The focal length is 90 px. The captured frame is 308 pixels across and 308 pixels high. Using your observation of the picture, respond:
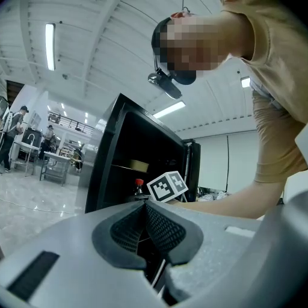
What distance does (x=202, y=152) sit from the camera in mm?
3229

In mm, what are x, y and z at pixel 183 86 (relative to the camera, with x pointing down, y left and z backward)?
(-1461, -657, -1677)

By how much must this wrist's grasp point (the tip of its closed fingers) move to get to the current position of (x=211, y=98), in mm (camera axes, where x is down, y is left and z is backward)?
(-1456, -1486, -1812)

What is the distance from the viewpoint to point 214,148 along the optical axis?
294.5cm

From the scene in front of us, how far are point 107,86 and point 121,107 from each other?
272.1 centimetres

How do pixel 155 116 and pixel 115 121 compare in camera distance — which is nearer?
pixel 115 121

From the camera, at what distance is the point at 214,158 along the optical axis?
9.435ft

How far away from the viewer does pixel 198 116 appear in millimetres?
2723

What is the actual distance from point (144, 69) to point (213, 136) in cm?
304.3

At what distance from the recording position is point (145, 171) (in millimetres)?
422

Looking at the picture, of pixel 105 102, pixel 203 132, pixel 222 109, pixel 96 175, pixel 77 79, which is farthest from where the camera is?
pixel 203 132

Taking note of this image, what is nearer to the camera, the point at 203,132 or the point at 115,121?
the point at 115,121

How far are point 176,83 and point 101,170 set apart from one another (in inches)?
92.23

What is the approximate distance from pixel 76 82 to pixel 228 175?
518.8cm

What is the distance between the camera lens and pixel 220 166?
8.764ft

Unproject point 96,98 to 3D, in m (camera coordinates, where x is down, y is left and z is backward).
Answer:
(-1.832, 1.853, -2.373)

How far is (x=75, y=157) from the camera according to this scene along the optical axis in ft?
8.417

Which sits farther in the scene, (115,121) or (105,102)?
(105,102)

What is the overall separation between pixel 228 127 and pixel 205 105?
1.214m

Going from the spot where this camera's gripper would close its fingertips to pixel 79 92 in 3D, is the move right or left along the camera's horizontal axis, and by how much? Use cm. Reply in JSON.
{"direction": "left", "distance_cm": 222.5}

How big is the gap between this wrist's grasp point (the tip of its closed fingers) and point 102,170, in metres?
0.110

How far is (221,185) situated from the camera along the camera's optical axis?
2.450 meters

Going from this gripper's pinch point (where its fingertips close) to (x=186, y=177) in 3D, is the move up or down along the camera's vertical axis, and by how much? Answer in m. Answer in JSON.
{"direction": "down", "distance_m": 0.050}

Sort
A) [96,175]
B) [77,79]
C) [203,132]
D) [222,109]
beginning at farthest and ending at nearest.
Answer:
[203,132]
[222,109]
[77,79]
[96,175]

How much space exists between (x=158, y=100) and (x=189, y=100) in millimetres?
844

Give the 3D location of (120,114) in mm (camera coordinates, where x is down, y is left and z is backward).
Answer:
(-90, 76, -187)

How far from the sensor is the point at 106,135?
0.168 meters
